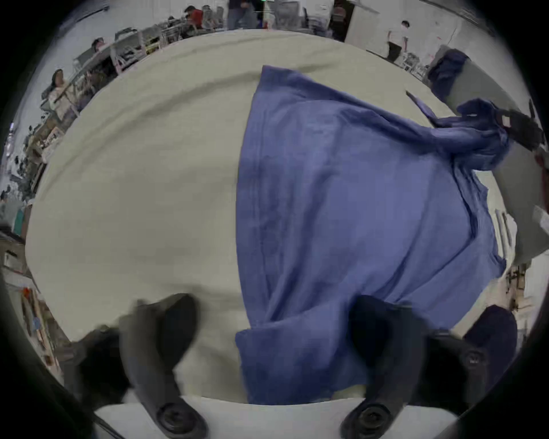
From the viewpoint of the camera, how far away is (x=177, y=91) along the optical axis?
0.674 feet

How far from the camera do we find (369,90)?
0.769 feet

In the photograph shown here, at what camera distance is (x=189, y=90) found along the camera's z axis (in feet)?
0.687

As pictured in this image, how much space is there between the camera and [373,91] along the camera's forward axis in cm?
23.6

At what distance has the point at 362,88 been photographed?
0.765 ft

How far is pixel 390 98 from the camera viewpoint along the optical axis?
0.236 metres
